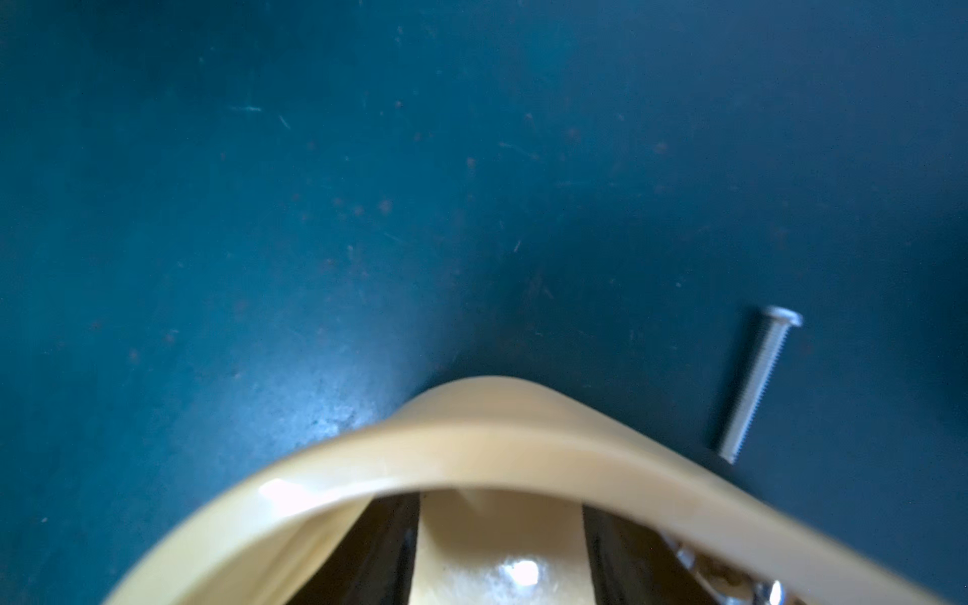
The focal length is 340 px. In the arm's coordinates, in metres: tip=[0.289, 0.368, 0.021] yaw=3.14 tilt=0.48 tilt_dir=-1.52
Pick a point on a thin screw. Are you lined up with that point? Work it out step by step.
Thin screw: pixel (784, 318)
Going straight down, the gripper lands at: (494, 481)
Gap right in the image ≈ 0.084 m
Gap up in the image ≈ 0.045 m
Image right, in the arm's axes = (cos(yaw), sin(yaw)) = (cos(3.14), sin(3.14)) = (-1.000, 0.002)
Image up, in the arm's axes = (-sin(yaw), cos(yaw)) = (-0.002, -1.000)
Move = gap right × image right + gap up × image up = 0.084 × (-1.000, 0.002) + 0.045 × (-0.002, -1.000) = (-0.084, -0.045) m
New position = tip + move = (0.289, 0.368) + (-0.084, -0.045) = (0.205, 0.323) m
Distance to move = √((-0.084)² + (-0.045)²) = 0.095 m
Lined up (within 0.02 m)? 0.095 ≥ 0.02, so no
